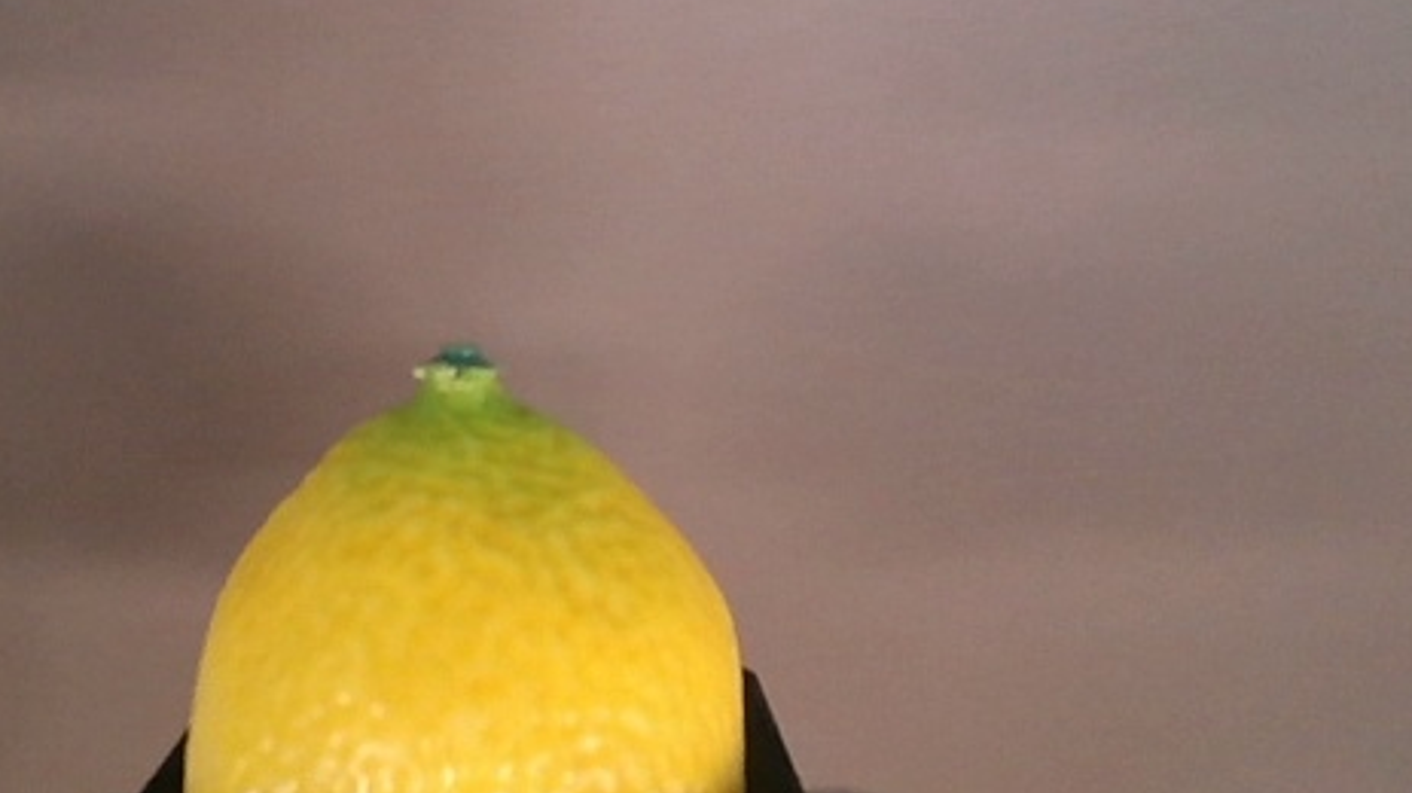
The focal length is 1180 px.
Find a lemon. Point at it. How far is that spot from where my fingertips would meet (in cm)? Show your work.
Where the fingertips would meet: at (491, 715), depth ≈ 16.4 cm
Lemon: at (462, 785), depth ≈ 9.8 cm
Ahead = object depth − fingertip depth = 9.8 − 16.4 = -6.6 cm
Right of the fingertips ≈ 0.2 cm
Down from the fingertips ≈ -1.8 cm
Distance = √(ahead² + right² + down²) = √((-6.6)² + 0.2² + (-1.8)²) = 6.8 cm
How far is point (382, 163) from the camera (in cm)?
26.9
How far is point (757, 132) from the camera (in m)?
0.28
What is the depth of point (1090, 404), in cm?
30.5
